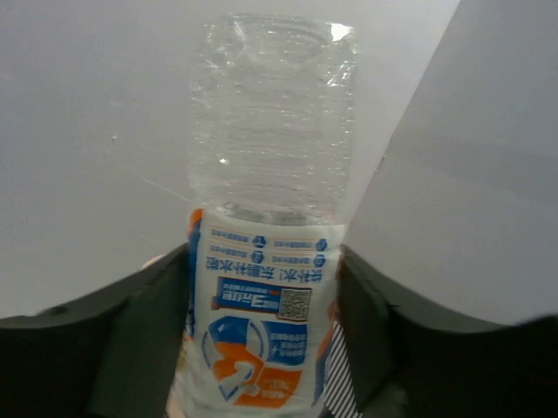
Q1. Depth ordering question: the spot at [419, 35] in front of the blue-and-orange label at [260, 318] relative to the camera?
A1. nope

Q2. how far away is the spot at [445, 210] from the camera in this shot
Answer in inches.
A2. 18.9 inches

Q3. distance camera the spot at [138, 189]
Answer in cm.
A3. 47.3 centimetres

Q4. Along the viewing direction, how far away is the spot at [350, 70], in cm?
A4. 54.0 centimetres

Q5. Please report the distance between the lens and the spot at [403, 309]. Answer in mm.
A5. 80 millimetres

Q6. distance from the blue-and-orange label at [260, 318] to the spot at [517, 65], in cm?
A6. 52.6 centimetres

